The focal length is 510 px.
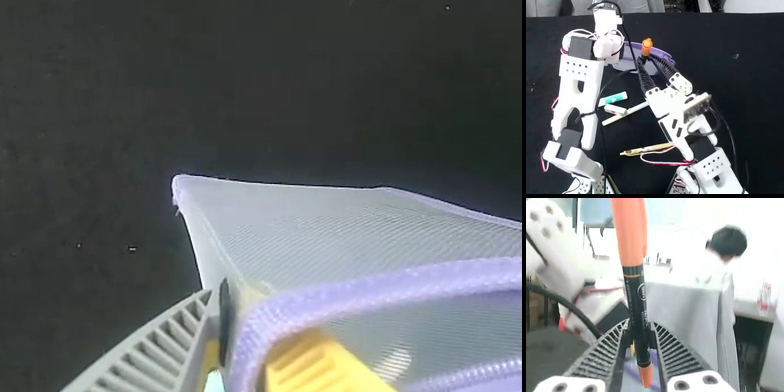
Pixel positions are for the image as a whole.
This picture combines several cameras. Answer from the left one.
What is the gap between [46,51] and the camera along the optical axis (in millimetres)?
350

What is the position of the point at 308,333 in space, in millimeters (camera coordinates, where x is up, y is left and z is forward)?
(-29, -10, 107)

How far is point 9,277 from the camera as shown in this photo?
1.041 feet

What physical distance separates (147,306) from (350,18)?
8.81 inches

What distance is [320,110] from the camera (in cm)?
33.2

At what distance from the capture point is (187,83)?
341 mm

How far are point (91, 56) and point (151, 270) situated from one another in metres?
0.146

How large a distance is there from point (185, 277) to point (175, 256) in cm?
1.4

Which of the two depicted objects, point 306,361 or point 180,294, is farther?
point 180,294

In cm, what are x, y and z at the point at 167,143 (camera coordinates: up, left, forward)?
(3.3, 5.9, 33.3)

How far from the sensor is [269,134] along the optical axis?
0.331 m

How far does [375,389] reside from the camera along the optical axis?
0.089m

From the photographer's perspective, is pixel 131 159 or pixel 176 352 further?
pixel 131 159

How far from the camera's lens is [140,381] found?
9.5cm

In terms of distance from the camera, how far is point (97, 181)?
33.0cm

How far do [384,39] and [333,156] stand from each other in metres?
0.085
